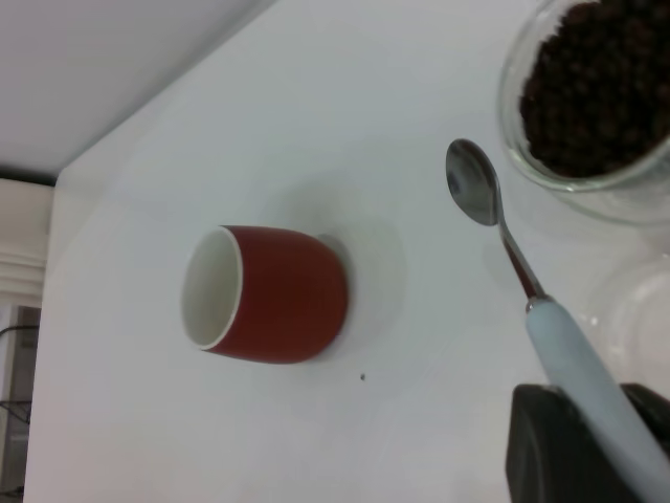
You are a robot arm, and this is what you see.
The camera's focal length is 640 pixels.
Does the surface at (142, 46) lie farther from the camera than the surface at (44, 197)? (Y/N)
N

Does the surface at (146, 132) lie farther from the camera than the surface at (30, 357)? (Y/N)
N

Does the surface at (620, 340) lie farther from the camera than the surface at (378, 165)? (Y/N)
N

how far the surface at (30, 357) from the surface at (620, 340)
Approximately 128.2 cm

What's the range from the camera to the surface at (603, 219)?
Approximately 30.7 cm

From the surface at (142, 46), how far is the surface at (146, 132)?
Approximately 11.0 cm

